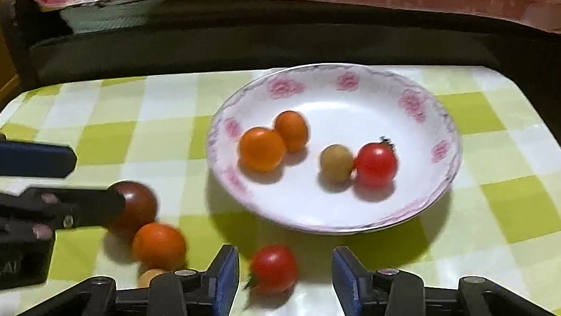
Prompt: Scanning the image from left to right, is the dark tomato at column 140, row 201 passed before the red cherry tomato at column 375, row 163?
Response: Yes

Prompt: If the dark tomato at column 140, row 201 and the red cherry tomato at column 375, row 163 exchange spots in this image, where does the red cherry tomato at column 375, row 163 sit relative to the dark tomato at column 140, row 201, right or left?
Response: Left

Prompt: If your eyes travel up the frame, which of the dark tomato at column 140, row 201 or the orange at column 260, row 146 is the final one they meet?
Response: The orange

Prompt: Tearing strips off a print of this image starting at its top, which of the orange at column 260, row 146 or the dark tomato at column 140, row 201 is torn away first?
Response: The orange

